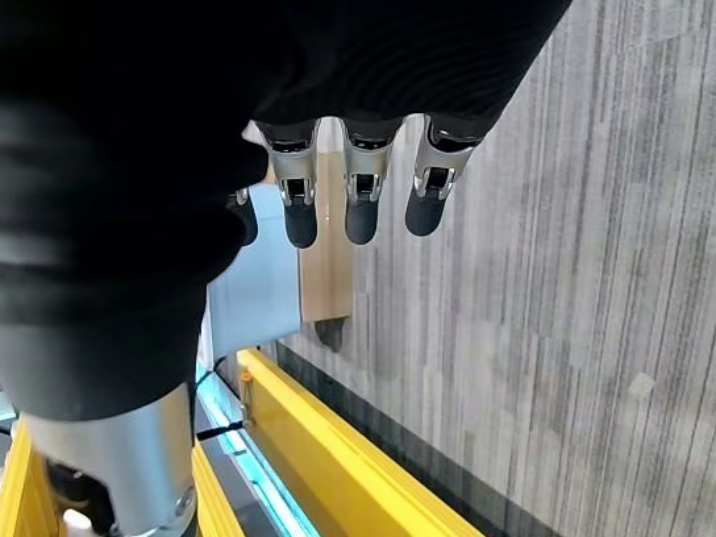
(1) How far away from the viewer does the spot at pixel (74, 431) sit, in cm? Number only.
Solution: 6.1
(2) dist the spot at pixel (379, 462) to the spot at pixel (445, 287), in cm? Number only.
Solution: 41.9
(3) For this image, determine the depth of the spot at pixel (487, 46). Measure in cm. Number only.
Solution: 7.3
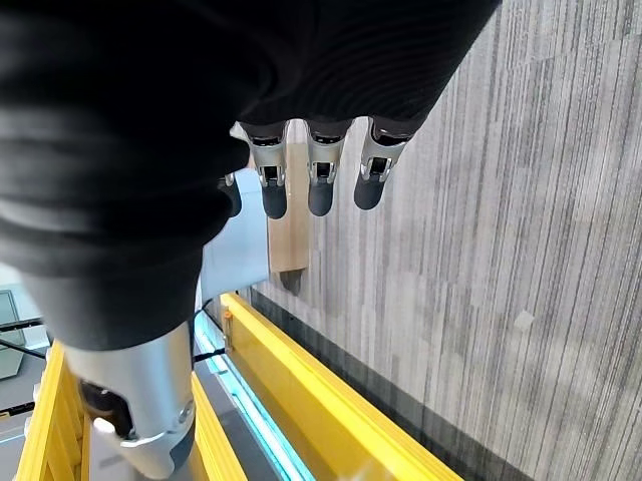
(4) How far away from the viewer does the spot at pixel (512, 253) sit, in cm? Number only.
Solution: 55.0
(5) dist the spot at pixel (413, 180) to the spot at pixel (415, 281), in cm? Number only.
Solution: 23.2
(6) For this image, determine the depth of the spot at pixel (374, 413). Measure in cm. Number only.
Solution: 78.9
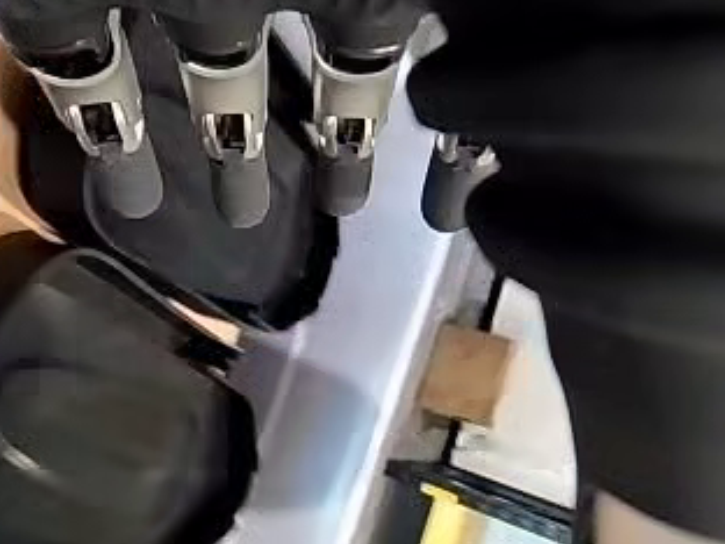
(7) How far away from the viewer does the spot at pixel (575, 301) sit, in cm? Number only.
Solution: 6.6
(8) dist the spot at pixel (612, 463) to the spot at pixel (600, 531), in cm? Number only.
Solution: 1.0
(9) For this image, determine the depth of the spot at pixel (468, 15). Measure in cm. Number only.
Solution: 6.5
